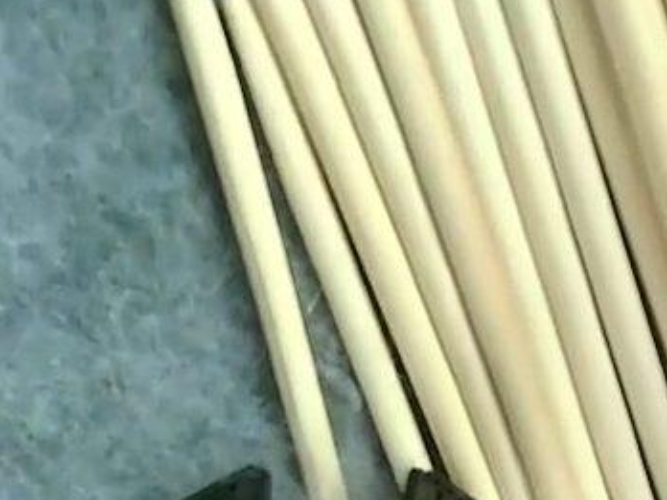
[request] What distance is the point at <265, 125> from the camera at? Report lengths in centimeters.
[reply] 11.2
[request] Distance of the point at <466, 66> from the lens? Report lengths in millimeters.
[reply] 111
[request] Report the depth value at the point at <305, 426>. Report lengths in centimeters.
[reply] 11.9
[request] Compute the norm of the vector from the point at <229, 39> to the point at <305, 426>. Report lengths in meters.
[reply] 0.053
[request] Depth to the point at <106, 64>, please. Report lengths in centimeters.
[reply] 11.4
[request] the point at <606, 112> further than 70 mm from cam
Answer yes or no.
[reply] yes
